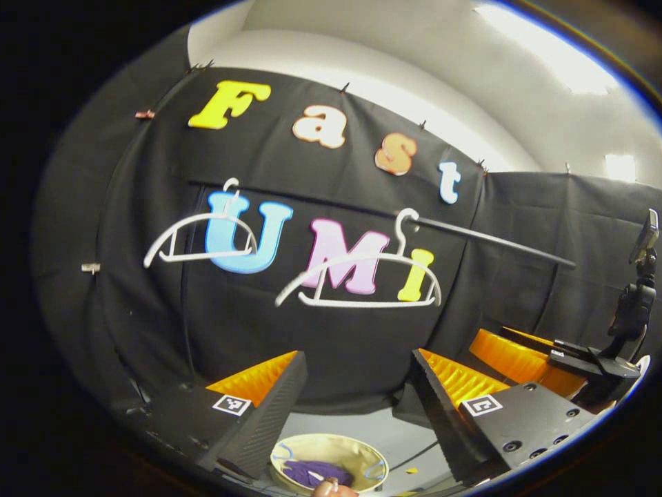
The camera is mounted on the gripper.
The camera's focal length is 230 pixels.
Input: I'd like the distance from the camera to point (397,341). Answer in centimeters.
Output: Point (397,341) sits about 94.3 centimeters away.
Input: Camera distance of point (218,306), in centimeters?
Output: Its depth is about 74.3 centimeters.
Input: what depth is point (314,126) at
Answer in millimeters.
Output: I'd say 820 millimeters.
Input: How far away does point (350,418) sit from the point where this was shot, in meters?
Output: About 0.921 meters from the camera.
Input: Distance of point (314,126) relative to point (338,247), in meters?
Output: Just about 0.603 meters.
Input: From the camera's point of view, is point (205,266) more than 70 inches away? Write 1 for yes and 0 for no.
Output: 0
